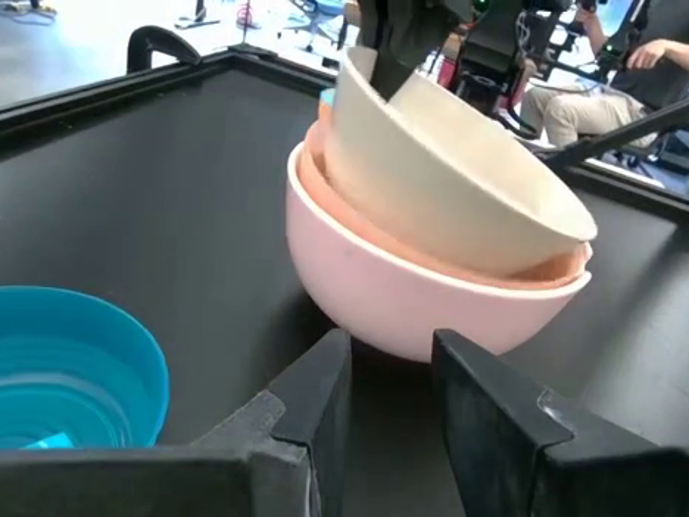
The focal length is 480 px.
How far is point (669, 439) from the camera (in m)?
0.31
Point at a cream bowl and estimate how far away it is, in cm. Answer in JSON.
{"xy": [433, 171], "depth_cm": 19.3}
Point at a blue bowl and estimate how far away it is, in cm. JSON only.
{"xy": [13, 367], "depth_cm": 21.2}
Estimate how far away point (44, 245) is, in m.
0.30
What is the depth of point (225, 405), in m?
0.24
